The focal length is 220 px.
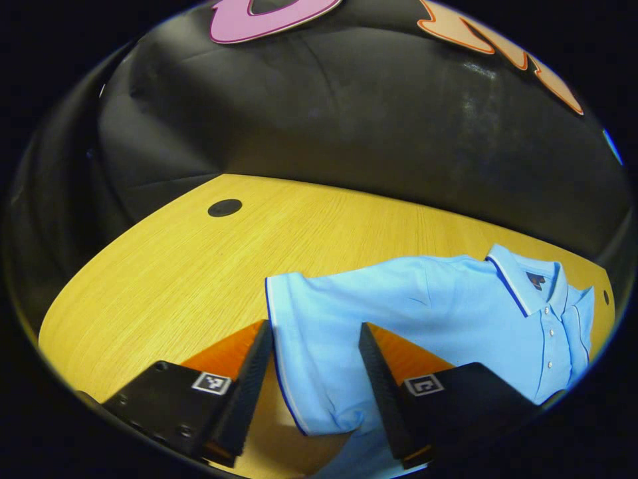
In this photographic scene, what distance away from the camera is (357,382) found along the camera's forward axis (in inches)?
3.96

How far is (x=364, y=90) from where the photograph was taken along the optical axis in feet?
0.66

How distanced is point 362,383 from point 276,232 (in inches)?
7.08

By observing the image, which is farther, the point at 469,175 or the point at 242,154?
the point at 242,154

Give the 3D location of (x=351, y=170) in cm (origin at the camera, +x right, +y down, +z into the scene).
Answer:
(4.9, -11.6, 29.8)

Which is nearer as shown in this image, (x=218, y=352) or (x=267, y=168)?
(x=218, y=352)

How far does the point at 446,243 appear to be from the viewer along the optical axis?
20.9 centimetres

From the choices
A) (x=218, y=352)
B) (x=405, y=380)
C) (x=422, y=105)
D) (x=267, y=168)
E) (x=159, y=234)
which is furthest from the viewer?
(x=267, y=168)

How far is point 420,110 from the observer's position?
19.7cm

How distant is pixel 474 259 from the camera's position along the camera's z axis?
0.18 meters

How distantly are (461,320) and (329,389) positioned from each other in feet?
0.39

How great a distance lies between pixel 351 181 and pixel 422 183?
0.11 metres

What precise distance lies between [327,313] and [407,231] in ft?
0.47

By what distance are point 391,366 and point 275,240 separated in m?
0.17

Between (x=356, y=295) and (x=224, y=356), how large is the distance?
10.8cm

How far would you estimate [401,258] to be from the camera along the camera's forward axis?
0.603 feet

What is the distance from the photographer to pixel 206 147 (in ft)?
1.13

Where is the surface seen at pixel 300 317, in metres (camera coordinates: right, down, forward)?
(-0.013, 0.062, 0.139)

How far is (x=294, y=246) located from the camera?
204 mm

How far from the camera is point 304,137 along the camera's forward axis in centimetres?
28.1

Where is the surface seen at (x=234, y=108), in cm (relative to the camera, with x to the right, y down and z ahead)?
(-13.8, -24.7, 26.8)

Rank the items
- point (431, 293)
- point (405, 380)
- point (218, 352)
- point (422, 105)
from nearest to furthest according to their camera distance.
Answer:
point (405, 380) → point (218, 352) → point (431, 293) → point (422, 105)
